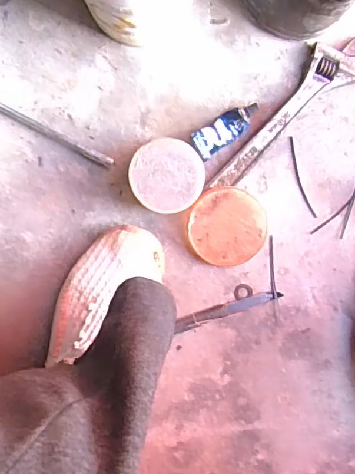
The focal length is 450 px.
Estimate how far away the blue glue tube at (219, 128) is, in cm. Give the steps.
Edges: (194, 149), (258, 105)
Real size ≈ 9.5 cm
Size in the image = √((258 - 194)² + (149 - 105)²) = 78 px
Depth = focal length × real size / size in the image = 450 × 9.5 / 78 = 54.8 cm
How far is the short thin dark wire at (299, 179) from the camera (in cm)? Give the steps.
Edges: (288, 137), (313, 218)
Real size ≈ 10.9 cm
Size in the image = √((313 - 288)² + (218 - 137)²) = 85 px
Depth = focal length × real size / size in the image = 450 × 10.9 / 85 = 57.7 cm
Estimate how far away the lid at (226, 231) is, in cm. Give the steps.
Edges: (186, 226), (268, 226)
Real size ≈ 10.4 cm
Size in the image = 268 - 186 = 82 px
Depth = focal length × real size / size in the image = 450 × 10.4 / 82 = 57.1 cm
